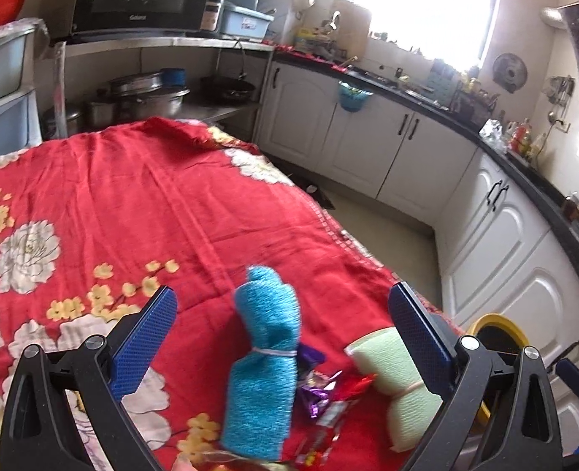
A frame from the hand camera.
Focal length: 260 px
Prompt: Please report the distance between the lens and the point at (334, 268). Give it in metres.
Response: It's 0.325 m away.

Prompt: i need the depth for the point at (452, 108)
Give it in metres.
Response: I'd estimate 1.362 m.

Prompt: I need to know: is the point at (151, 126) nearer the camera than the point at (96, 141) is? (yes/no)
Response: No.

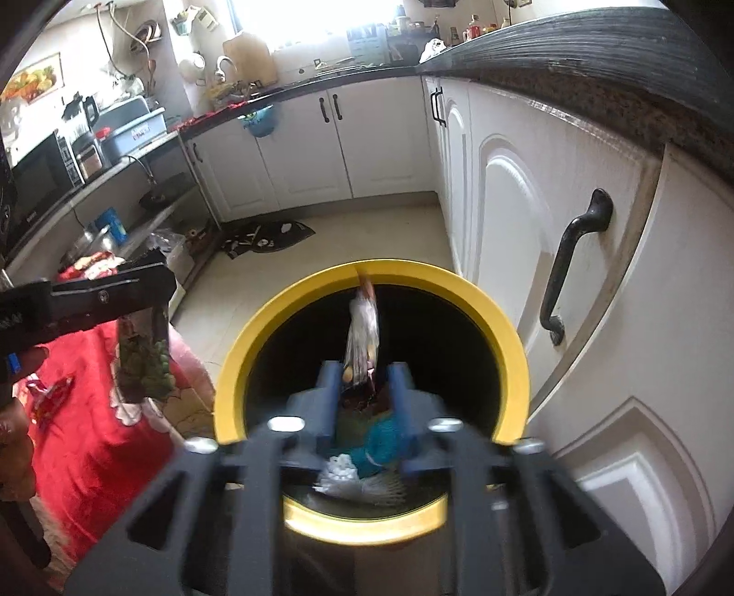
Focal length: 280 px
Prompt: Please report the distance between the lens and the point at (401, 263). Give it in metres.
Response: It's 0.296 m away.

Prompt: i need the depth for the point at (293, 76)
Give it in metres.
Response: I'd estimate 1.301 m.

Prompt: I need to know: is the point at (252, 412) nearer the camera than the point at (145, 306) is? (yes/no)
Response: No.

